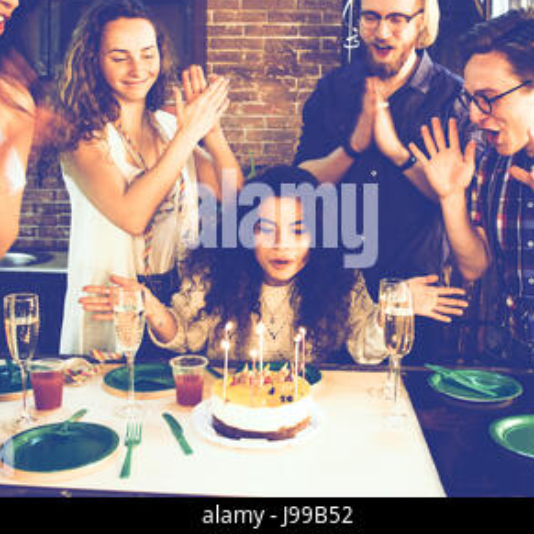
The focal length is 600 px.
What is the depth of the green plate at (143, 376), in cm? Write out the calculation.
Opposite edges: (103, 380), (172, 377)
True size across the view ≈ 17.4 cm
Size in pixels = sqrt((172 - 103)^2 + (380 - 377)^2) = 69 px
Distance from the camera = focal length * true size / size in pixels = 600 * 17.4 / 69 = 151.3 cm
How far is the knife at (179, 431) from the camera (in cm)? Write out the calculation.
Opposite edges: (166, 412), (190, 455)
True size across the view ≈ 10.1 cm
Size in pixels = sqrt((190 - 166)^2 + (455 - 412)^2) = 49 px
Distance from the camera = focal length * true size / size in pixels = 600 * 10.1 / 49 = 123.7 cm
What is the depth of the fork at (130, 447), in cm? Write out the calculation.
Opposite edges: (134, 418), (127, 478)
True size across the view ≈ 12.0 cm
Size in pixels = sqrt((134 - 127)^2 + (478 - 418)^2) = 60 px
Distance from the camera = focal length * true size / size in pixels = 600 * 12.0 / 60 = 120.0 cm
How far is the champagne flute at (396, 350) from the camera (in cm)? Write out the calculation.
Opposite edges: (395, 279), (401, 424)
True size across the view ≈ 32.7 cm
Size in pixels = sqrt((401 - 395)^2 + (424 - 279)^2) = 145 px
Distance from the camera = focal length * true size / size in pixels = 600 * 32.7 / 145 = 135.3 cm
